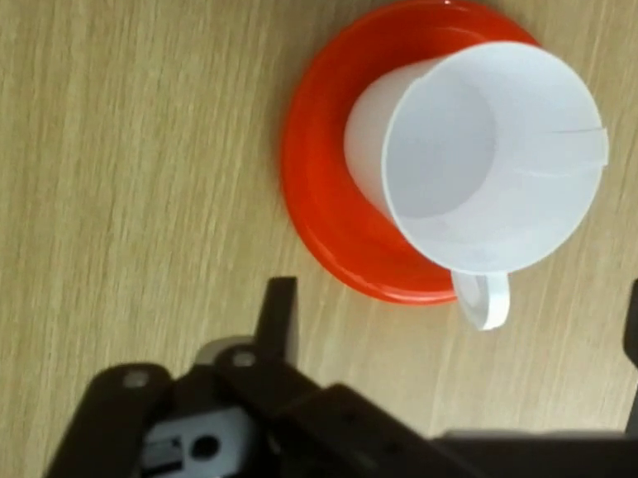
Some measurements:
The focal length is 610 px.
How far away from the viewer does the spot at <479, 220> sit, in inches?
about 9.6 inches
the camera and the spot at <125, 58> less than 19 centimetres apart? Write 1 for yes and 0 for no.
0
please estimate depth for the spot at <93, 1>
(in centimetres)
about 23.6 centimetres
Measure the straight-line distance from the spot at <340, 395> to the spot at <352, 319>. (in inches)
about 7.5 inches
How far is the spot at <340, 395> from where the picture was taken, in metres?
about 0.097 metres
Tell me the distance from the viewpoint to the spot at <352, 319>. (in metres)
about 0.286 metres
